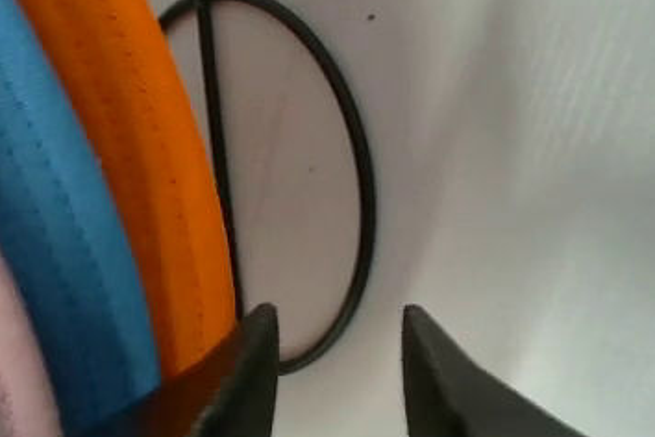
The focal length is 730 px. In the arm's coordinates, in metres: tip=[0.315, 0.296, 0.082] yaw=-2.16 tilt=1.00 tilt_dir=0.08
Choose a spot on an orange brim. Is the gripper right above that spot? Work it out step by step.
Orange brim: pixel (98, 23)
Where the gripper would land: (512, 264)
Offset right in the picture ≈ -0.010 m
Offset up in the picture ≈ 0.056 m
Picture right, in the arm's axes = (cos(yaw), sin(yaw)) = (cos(-2.16), sin(-2.16)) = (-0.556, -0.831)
Picture up, in the arm's axes = (-sin(yaw), cos(yaw)) = (0.831, -0.556)
Move = offset right × picture right + offset up × picture up = -0.010 × (-0.556, -0.831) + 0.056 × (0.831, -0.556) = (0.052, -0.023) m
Goal = tip + move = (0.315, 0.296) + (0.052, -0.023) = (0.367, 0.273) m
Distance to move = √(0.052² + (-0.023)²) = 0.057 m
Lined up (within 0.02 m)? 0.057 ≥ 0.02, so no
